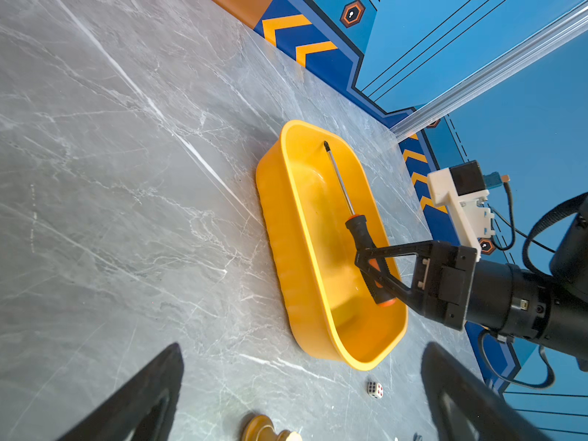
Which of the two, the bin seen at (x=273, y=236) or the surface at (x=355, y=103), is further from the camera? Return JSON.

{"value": "surface at (x=355, y=103)"}

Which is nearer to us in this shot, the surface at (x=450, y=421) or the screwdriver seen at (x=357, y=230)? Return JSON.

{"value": "surface at (x=450, y=421)"}

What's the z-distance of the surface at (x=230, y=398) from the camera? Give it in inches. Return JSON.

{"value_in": 7.7}

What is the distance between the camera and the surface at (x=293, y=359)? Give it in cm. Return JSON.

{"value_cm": 24.7}

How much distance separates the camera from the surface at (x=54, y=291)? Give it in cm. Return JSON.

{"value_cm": 15.2}

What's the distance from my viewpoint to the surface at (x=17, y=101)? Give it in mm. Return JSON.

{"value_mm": 168}

